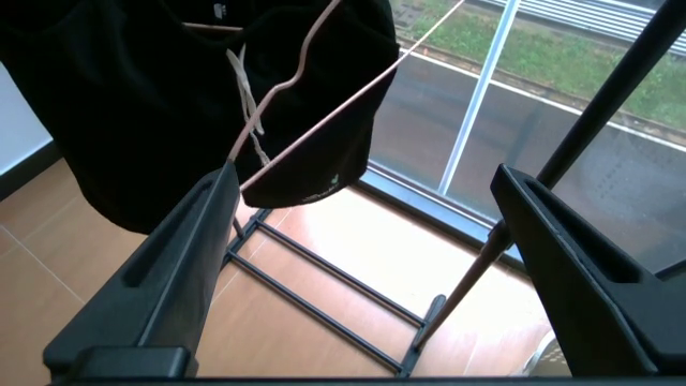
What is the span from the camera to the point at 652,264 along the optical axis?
1.07m

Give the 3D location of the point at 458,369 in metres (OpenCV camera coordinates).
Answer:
(0.353, 0.521, 1.013)

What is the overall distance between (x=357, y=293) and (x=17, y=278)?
46.48 inches

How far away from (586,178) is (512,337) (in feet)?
1.72

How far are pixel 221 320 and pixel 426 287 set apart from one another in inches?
26.98

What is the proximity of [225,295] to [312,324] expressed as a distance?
31.8 centimetres

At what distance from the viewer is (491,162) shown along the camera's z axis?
115.3cm

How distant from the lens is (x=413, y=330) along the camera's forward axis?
3.530 feet

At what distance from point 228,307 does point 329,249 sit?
0.39 metres

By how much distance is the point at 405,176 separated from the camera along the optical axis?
1.38 metres

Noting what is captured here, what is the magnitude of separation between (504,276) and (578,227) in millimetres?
1187

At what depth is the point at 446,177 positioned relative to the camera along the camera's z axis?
4.310ft

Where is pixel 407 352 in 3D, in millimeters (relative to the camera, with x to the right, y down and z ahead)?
(208, 480, 1040)

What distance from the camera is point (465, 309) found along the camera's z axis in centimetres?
109.9

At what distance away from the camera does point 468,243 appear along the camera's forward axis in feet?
4.00

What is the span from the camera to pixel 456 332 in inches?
41.88

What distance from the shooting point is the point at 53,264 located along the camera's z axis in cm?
122.7

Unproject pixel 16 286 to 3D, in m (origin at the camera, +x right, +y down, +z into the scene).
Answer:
(-1.105, 0.320, 1.170)
